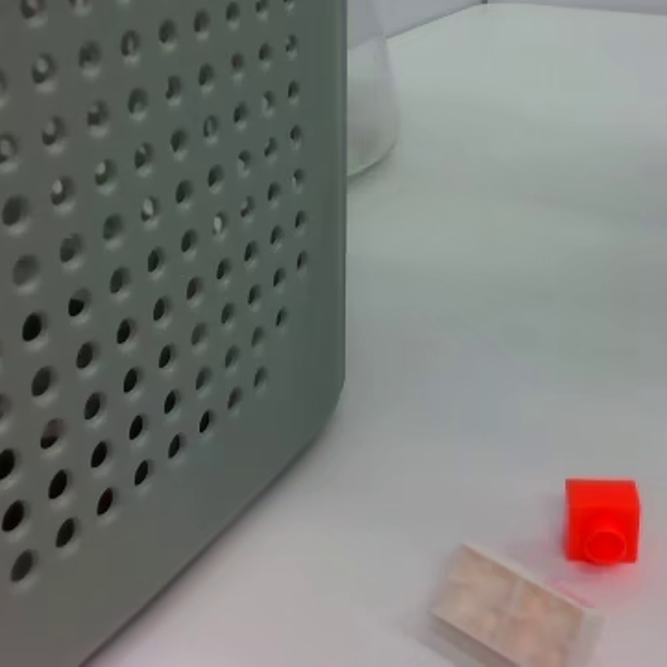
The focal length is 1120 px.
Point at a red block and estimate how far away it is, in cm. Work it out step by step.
Position in the image: (601, 520)
Edges: (599, 566), (604, 481)
Size in the image = √((604 - 599)² + (566 - 481)²) = 85 px
Actual size ≈ 1.8 cm
Depth = focal length · actual size / size in the image = 1120 · 1.8 / 85 = 23.7 cm
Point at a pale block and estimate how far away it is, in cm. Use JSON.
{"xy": [514, 605], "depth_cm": 22.5}
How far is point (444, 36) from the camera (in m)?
0.747
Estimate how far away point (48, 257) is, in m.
0.187
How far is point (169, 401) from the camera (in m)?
0.226
